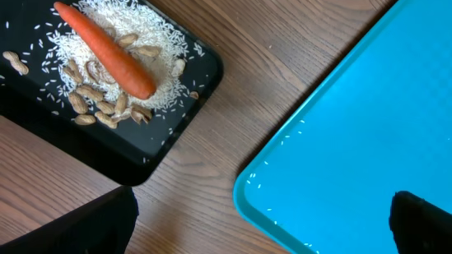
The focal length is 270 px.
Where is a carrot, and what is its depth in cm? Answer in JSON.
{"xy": [130, 76], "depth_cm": 27.7}
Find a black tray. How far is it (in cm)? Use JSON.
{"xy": [123, 151], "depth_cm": 32.8}
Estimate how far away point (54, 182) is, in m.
0.332
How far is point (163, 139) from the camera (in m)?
0.330
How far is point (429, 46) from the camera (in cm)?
33.3
